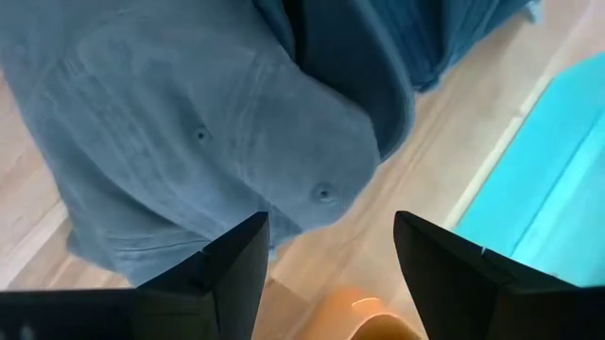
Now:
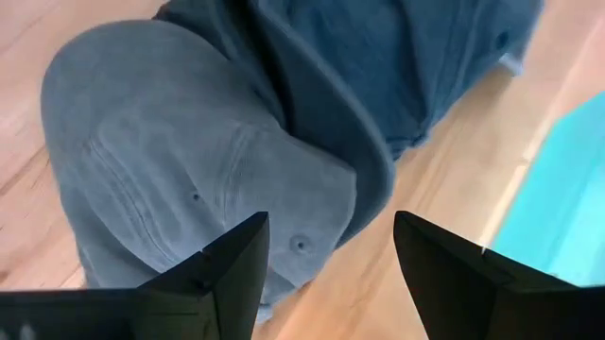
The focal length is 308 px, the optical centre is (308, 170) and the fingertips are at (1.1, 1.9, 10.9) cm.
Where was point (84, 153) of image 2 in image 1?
[60, 75]
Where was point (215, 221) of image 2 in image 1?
[228, 164]
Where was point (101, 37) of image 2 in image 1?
out of view
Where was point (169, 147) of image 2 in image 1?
[173, 78]
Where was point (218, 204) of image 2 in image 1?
[234, 145]
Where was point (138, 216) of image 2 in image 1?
[134, 154]
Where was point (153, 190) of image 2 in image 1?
[150, 124]
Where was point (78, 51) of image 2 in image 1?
out of view
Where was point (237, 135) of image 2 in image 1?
[255, 68]
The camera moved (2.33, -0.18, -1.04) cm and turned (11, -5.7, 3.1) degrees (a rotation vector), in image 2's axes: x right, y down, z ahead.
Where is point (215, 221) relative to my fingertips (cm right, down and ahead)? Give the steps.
In image 1: (228, 164)
Lens distortion: small
With the camera's turn undone = (228, 164) rotated by (-11, 5.7, -3.1) degrees = (260, 227)
Shift in x = 260 − 215 = 45 px
Pixels from centre = 260 − 308 = -48 px
Depth = (focal length × move right − pixels from centre × move ahead) ÷ shift = (308 × 2.33 − (-48) × (-1.04)) ÷ 45 = (717.64 − 49.92) ÷ 45 = 667.72 ÷ 45 = 14.8 cm
Right of the camera = (x − centre x) × depth ÷ focal length = (215 − 308) × 14.8 ÷ 308 = -4.5 cm
Down from the camera = (y − centre y) × depth ÷ focal length = (221 − 170) × 14.8 ÷ 308 = 2.5 cm
From the fingertips = (right, down, depth) − fingertips = (-4.5, 2.5, 14.8) − (1.1, 1.9, 10.9) = (-5.6, 0.6, 3.9) cm
If I closed now, would that point be between the fingertips? no
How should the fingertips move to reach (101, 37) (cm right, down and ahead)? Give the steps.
In image 1: out of view, so can't triangulate
Depth by eye ≈ 16.1 cm
Right of the camera ≈ -11.0 cm
Down from the camera ≈ -7.1 cm
From the fingertips = (right, down, depth) − fingertips = (-11.0, -7.1, 16.1) − (1.1, 1.9, 10.9) = (-12.1, -9.0, 5.2) cm
If I closed now, would that point be between the fingertips? no
